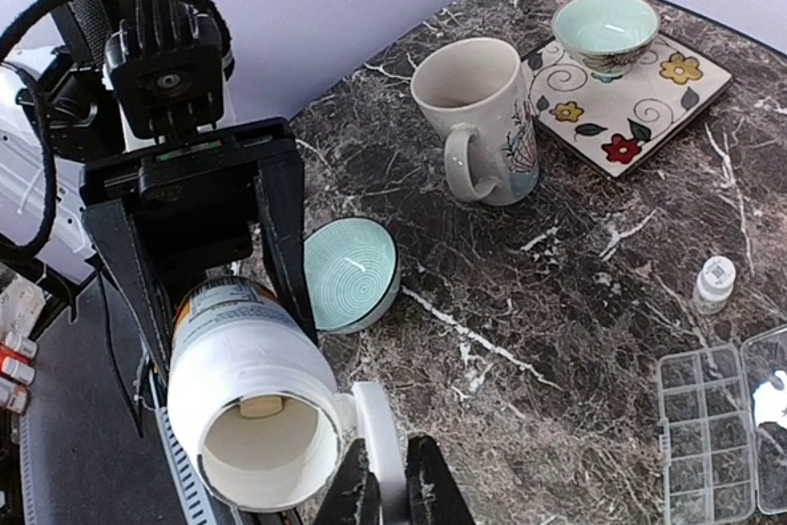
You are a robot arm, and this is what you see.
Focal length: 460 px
(1) If this photo were mirrored horizontally, which would appear on the right, the small white-capped bottle at pixel 715,279 or the cream mug?
a) the small white-capped bottle
b) the cream mug
Solution: b
(2) Reading this photo left to right like a line of text, which comes first, the cream mug or the small white-capped bottle at pixel 715,279?
a) the small white-capped bottle
b) the cream mug
Solution: b
(3) A helper must lay a rope straight from the camera to one object. Which requires the longest rope, the small white-capped bottle at pixel 715,279 or the cream mug?
a) the small white-capped bottle
b) the cream mug
Solution: b
(4) Suppose a depth sensor's output is colored so far things are bright and near things are dark. Which of the cream mug or the small white-capped bottle at pixel 715,279 shows up brighter?
a) the small white-capped bottle
b) the cream mug
Solution: b
(5) If this photo were flipped left-to-right, on which side would the flowered square plate at pixel 618,120 appear, right or left?
a) left
b) right
Solution: a
